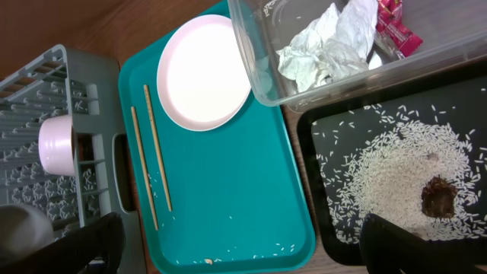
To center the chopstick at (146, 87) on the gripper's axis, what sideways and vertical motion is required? left by 7.2 inches, down by 1.5 inches
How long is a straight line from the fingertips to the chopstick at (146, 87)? 17.1 inches
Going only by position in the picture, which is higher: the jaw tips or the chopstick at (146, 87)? the chopstick at (146, 87)
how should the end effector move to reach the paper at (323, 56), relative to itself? right by 3.8 inches, up by 1.4 inches, forward by 9.3 inches
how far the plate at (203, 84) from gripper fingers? 13.5 inches
